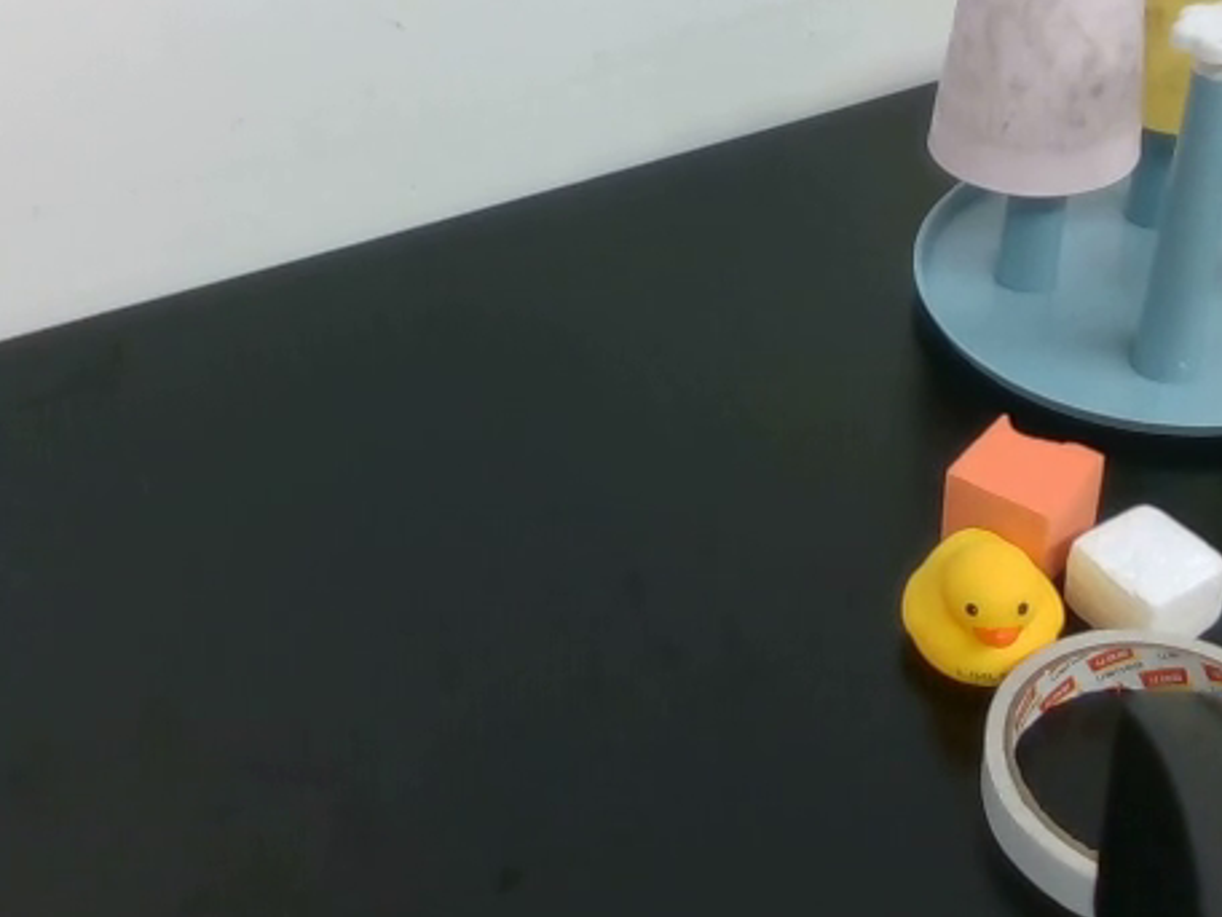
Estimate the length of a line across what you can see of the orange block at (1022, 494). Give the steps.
True size ≈ 4.9 cm
Endpoints: (952, 467), (1095, 522)
Apparent size = sqrt((1095 - 952)^2 + (522 - 467)^2) = 153 px
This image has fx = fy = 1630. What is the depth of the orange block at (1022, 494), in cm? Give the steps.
Depth = focal length * true size / apparent size = 1630 * 4.9 / 153 = 52.2 cm
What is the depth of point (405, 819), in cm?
46.4
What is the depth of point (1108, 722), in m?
0.482
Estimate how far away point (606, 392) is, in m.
0.619
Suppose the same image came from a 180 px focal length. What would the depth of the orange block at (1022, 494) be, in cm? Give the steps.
Depth = focal length * true size / apparent size = 180 * 4.9 / 153 = 5.8 cm
